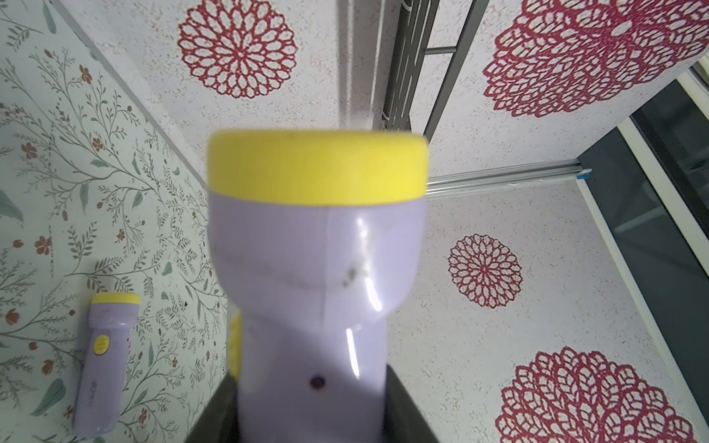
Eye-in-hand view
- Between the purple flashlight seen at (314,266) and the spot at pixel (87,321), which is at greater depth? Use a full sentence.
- Of the purple flashlight seen at (314,266) and the spot at pixel (87,321), the more remote from the camera is the spot at pixel (87,321).
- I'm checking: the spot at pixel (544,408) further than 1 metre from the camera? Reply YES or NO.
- NO
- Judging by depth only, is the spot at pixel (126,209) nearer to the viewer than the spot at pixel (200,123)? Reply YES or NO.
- YES
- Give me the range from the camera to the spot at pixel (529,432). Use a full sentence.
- Looking through the camera, the spot at pixel (529,432) is about 0.717 metres away.
